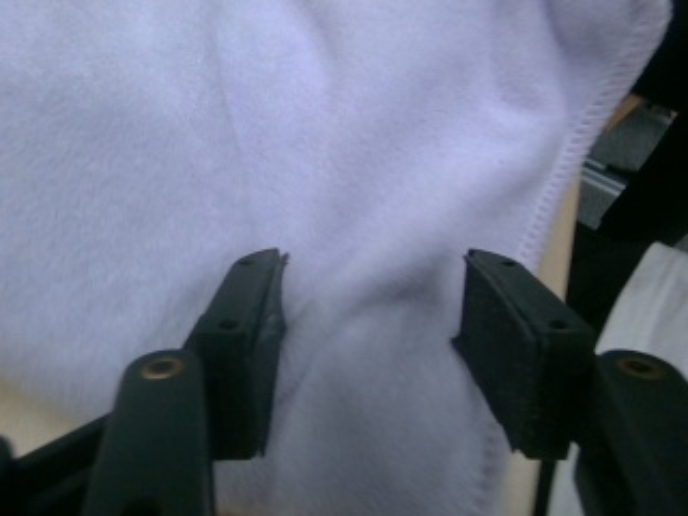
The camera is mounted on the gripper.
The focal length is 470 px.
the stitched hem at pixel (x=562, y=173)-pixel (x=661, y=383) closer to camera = pixel (x=661, y=383)
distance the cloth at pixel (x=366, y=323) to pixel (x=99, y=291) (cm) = 6.5
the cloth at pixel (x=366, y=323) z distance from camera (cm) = 11.4
